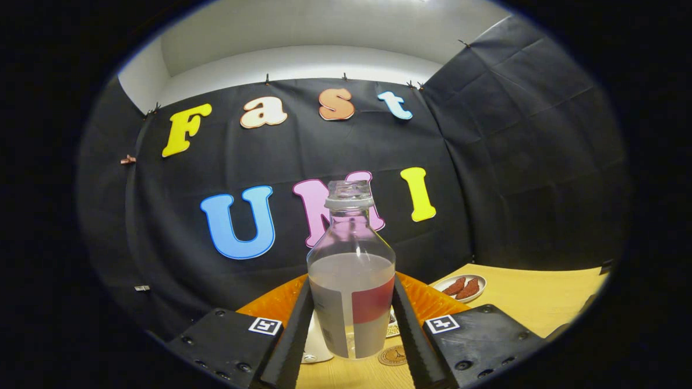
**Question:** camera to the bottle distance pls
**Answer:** Roughly 0.100 m.

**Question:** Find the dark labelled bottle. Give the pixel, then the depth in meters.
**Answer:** There isn't a dark labelled bottle in this view.

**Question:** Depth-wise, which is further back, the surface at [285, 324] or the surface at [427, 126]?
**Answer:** The surface at [427, 126], by depth.

